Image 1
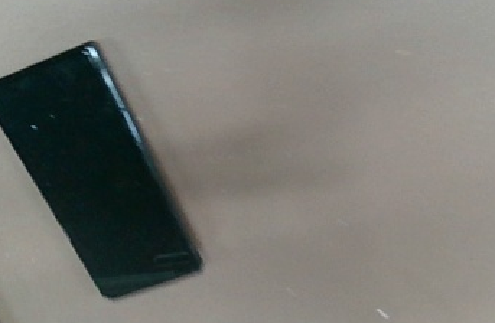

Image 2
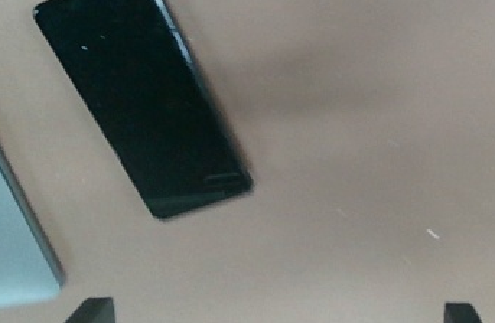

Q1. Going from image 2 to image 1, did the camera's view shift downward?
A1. no

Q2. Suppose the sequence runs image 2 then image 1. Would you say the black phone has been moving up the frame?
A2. no

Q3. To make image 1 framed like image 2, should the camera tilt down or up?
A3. down

